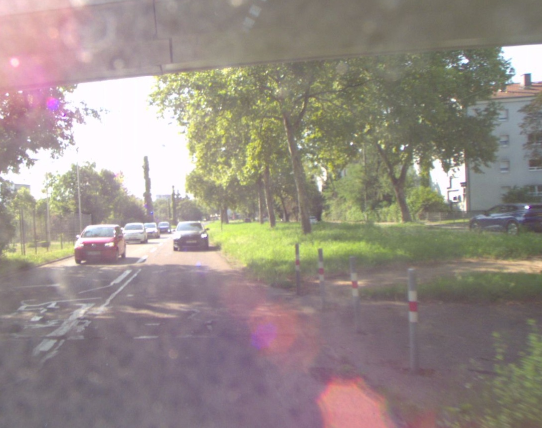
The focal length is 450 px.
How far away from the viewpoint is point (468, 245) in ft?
58.8

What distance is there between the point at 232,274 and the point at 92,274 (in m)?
4.84

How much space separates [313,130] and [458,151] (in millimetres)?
21785

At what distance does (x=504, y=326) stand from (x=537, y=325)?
0.43m

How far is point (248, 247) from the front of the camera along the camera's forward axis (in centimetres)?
2289

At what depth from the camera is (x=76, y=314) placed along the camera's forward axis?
752cm

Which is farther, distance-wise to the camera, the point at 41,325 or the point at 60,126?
the point at 60,126

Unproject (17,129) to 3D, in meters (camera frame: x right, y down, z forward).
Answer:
(-8.83, -2.96, 14.32)

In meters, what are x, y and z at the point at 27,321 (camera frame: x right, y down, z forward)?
(-4.19, 1.83, 7.02)

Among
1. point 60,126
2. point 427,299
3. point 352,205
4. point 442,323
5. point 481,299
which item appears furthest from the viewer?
point 352,205

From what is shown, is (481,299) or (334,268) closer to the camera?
(481,299)

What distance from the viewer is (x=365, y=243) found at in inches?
834

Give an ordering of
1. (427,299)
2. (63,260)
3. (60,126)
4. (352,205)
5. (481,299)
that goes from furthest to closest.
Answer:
(352,205), (63,260), (60,126), (427,299), (481,299)

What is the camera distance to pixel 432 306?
906 cm

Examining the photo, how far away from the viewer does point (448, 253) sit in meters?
14.1

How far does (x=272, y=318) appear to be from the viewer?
8962 millimetres

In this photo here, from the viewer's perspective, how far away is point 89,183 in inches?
1768

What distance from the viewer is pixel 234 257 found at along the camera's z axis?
66.0 feet

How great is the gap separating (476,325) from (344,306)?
9.08ft

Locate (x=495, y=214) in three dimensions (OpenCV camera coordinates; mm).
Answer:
(23053, 225, 55853)

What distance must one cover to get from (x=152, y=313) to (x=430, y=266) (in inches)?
314

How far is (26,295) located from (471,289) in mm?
9654

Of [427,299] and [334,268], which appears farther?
[334,268]
